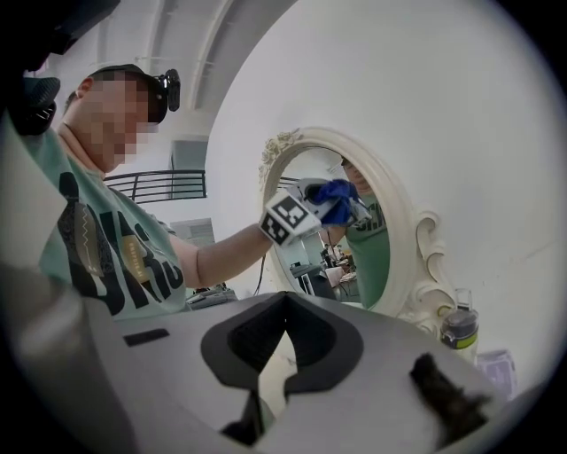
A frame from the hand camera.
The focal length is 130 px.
Query: I want the depth gap: how far behind pixel (305,180) is pixel (199,127)?
Result: Pixel (199,127) sits 244.7 centimetres further back.
Query: Distance of pixel (199,127) relative to pixel (270,187)?
Result: That's roughly 407.9 centimetres.
Query: Say how far pixel (200,137) is from pixel (367,128).
Result: Somewhere around 418.6 centimetres.
Query: nearer the camera? pixel (270,187) or pixel (246,257)
Result: Pixel (246,257) is nearer the lens.
